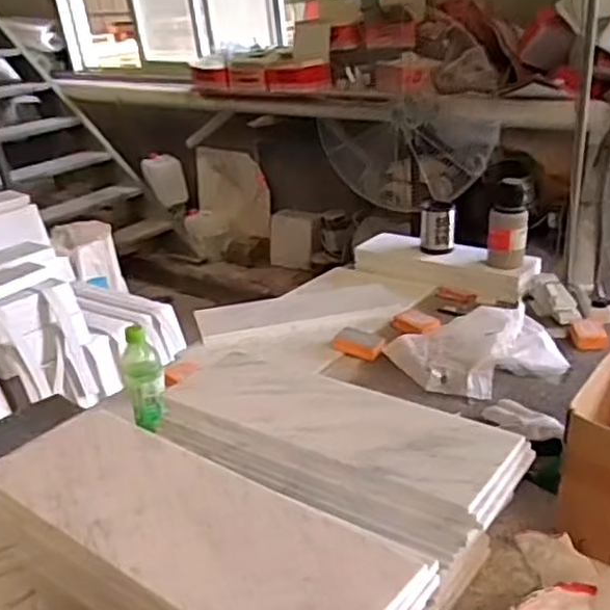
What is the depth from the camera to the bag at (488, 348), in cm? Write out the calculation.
Opposite edges: (402, 372), (549, 334)
Actual size across the view ≈ 29.6 cm
Size in the image = √((549 - 402)² + (372 - 334)²) = 152 px
Focal length ≈ 700 px
Distance = focal length · actual size / size in the image = 700 · 29.6 / 152 = 136.3 cm
